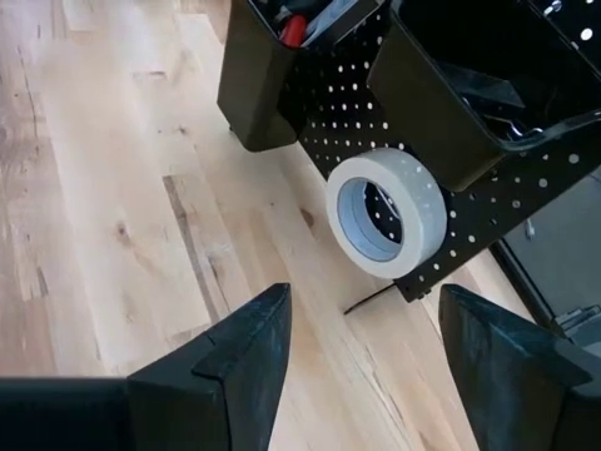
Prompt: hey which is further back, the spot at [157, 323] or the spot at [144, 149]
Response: the spot at [144, 149]

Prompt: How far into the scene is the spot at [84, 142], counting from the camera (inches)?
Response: 17.0 inches

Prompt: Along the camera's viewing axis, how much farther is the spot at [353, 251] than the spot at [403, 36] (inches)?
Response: 8.3 inches

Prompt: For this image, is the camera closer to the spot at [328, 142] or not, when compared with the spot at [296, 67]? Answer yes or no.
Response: no

